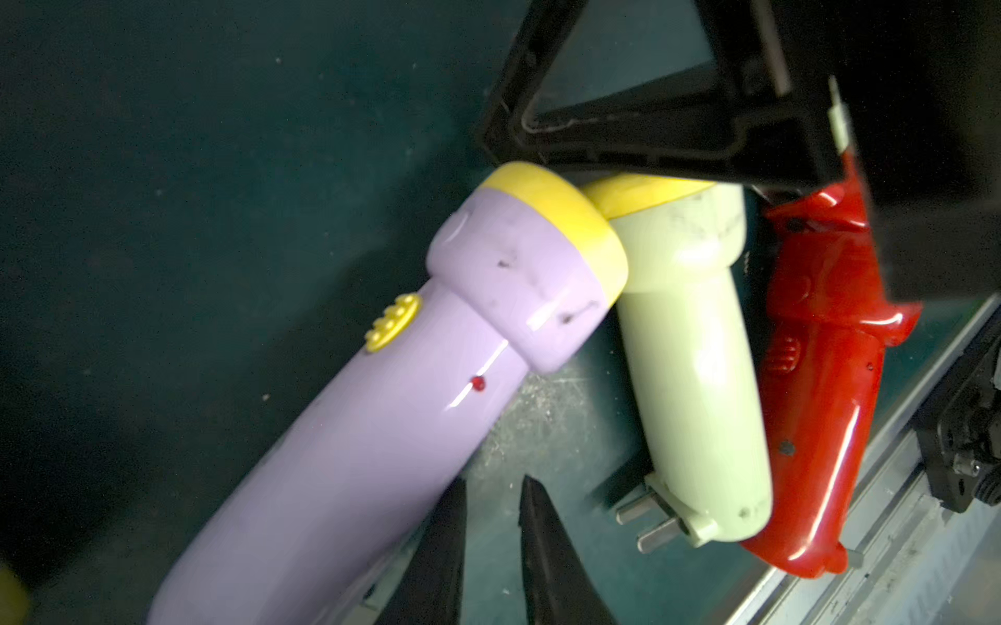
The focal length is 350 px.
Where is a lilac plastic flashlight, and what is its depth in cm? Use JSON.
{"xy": [290, 552], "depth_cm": 6.4}
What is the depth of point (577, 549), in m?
0.129
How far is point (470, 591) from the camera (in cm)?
11.5
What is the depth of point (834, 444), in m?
0.126
